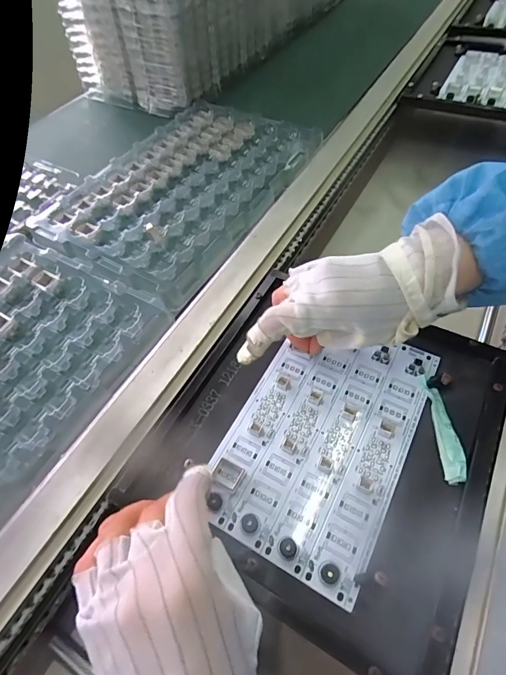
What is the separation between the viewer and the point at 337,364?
34.0 centimetres

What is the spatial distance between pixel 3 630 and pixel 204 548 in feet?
0.561

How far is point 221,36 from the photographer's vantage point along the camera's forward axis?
617 mm

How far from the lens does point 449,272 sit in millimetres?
254

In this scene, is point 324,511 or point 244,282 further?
point 244,282

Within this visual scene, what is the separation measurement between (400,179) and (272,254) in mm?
369

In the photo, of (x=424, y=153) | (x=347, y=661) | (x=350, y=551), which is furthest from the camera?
(x=424, y=153)

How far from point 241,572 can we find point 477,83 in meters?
0.772

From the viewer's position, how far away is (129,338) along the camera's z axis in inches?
13.87

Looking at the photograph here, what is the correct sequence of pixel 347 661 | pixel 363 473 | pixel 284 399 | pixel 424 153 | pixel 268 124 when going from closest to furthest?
pixel 347 661, pixel 363 473, pixel 284 399, pixel 268 124, pixel 424 153

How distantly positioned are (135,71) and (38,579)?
64.7 cm

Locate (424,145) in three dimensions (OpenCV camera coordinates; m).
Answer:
(0.328, -0.367, 0.730)

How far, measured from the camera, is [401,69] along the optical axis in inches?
27.07

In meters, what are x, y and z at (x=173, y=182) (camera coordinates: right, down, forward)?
(-0.100, -0.196, 0.485)

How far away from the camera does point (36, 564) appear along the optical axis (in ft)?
0.858

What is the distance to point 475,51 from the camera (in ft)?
2.280

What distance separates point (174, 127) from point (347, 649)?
59.8 cm

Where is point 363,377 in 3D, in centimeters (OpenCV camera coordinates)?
(9.6, 3.4, 33.2)

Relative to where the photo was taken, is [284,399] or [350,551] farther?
[284,399]

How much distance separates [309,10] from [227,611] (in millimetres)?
1078

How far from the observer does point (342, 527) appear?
0.265 metres

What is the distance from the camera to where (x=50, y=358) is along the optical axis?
13.87 inches

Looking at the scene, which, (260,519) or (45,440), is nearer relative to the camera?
(260,519)
